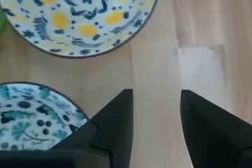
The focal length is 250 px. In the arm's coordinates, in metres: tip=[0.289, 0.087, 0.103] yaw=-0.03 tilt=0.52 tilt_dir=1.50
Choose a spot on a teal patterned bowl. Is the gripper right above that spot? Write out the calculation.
Teal patterned bowl: at (7, 123)
Going straight down, the gripper lands at: (141, 99)
Offset right in the picture ≈ -0.108 m
Offset up in the picture ≈ -0.019 m
Picture right, in the arm's axes = (cos(yaw), sin(yaw)) = (cos(-0.03), sin(-0.03)) = (1.000, -0.030)
Picture up, in the arm's axes = (-sin(yaw), cos(yaw)) = (0.030, 1.000)
Move = offset right × picture right + offset up × picture up = -0.108 × (1.000, -0.030) + (-0.019) × (0.030, 1.000) = (-0.109, -0.016) m
New position = tip + move = (0.289, 0.087) + (-0.109, -0.016) = (0.180, 0.071) m
Length of the move = √((-0.109)² + (-0.016)²) = 0.110 m
Lined up (within 0.02 m)? 0.110 ≥ 0.02, so no
